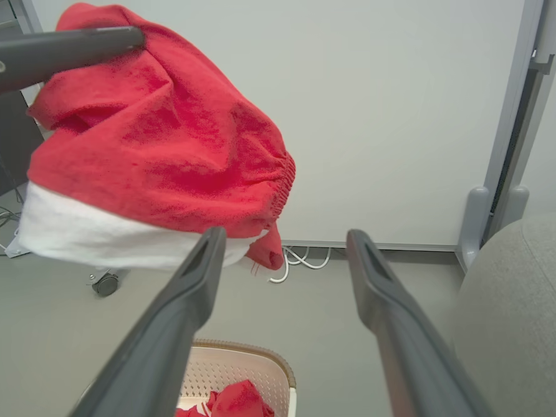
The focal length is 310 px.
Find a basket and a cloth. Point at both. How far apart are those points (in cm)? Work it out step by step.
Basket: pixel (225, 363), depth ≈ 50.4 cm
Cloth: pixel (164, 153), depth ≈ 13.9 cm
Difference across the image ≈ 26.9 cm
Depth difference = 50.4 - 13.9 = 36.5 cm
Total distance = √(difference across the image² + depth difference²) = √(26.9² + 36.5²) = 45.3 cm
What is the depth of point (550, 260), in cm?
32.2
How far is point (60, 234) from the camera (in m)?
0.12
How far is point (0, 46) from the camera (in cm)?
11.0
